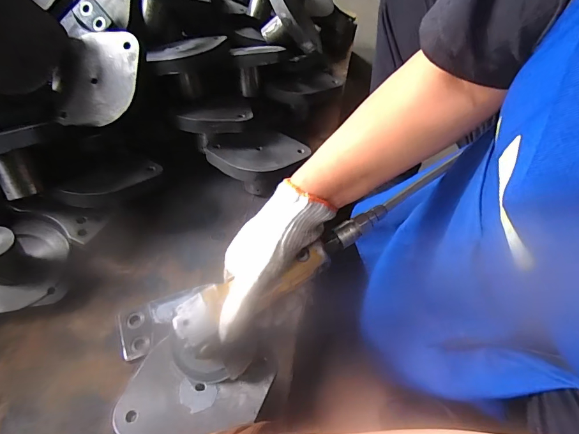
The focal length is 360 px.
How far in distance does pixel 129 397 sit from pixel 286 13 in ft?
2.075

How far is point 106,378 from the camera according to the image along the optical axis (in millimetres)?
452

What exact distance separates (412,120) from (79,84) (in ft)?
1.624

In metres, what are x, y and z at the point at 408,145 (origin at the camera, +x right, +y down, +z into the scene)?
(0.109, -0.066, 0.330)

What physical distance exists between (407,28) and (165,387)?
20.55 inches

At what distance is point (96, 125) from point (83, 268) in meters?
0.215

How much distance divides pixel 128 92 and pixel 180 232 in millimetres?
228

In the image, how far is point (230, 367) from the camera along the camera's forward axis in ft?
1.275

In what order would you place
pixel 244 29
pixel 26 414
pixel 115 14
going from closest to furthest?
pixel 26 414, pixel 115 14, pixel 244 29

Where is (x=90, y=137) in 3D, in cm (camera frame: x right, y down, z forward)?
(-28.6, -11.5, 52.0)

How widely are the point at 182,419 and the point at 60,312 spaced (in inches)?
9.58

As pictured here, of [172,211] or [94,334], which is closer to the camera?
[94,334]

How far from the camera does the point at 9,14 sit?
478 millimetres

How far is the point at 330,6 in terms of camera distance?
0.894 meters

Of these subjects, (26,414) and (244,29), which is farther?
(244,29)

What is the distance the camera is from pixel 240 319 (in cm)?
32.7

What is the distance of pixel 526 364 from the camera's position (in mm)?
314

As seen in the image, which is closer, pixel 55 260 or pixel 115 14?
pixel 55 260

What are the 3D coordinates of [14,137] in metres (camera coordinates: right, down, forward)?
(-0.320, -0.092, 0.420)

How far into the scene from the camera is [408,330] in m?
0.452

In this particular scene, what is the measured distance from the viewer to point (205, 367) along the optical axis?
39.2 centimetres

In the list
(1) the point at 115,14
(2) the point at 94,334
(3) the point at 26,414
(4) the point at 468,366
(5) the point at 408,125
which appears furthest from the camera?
(1) the point at 115,14

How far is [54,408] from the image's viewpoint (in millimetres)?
422
